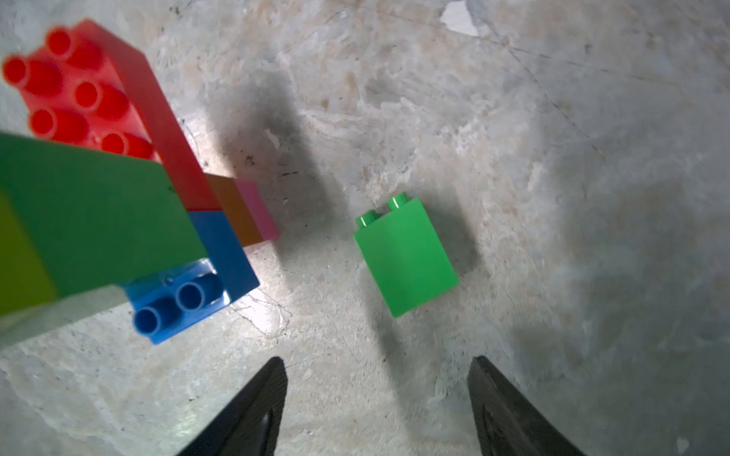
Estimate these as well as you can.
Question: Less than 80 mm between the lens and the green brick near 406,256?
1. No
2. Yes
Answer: 1.

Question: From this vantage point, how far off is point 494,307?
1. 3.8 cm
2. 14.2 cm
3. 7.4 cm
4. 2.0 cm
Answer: 2.

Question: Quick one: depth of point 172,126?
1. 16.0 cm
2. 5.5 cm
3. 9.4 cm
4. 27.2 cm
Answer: 3.

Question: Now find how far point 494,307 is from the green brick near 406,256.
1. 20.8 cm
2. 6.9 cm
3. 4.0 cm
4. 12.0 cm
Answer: 2.

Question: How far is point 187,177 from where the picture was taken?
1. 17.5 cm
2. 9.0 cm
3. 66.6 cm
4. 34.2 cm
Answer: 2.

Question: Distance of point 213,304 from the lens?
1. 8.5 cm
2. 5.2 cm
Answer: 1.

